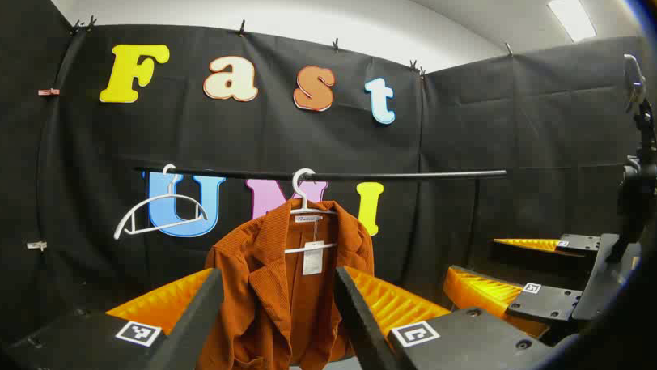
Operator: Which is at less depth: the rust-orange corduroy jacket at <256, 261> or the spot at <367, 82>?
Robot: That would be the rust-orange corduroy jacket at <256, 261>.
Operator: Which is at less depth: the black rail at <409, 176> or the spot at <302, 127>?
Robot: That would be the black rail at <409, 176>.
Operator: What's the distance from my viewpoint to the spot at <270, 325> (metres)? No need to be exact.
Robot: Looks like 0.49 m.
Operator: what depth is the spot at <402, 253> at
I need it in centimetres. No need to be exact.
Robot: The depth is 140 cm.
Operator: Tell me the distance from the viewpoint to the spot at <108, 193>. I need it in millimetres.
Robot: Its depth is about 746 mm.
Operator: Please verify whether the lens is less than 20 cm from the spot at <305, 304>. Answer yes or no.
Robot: no
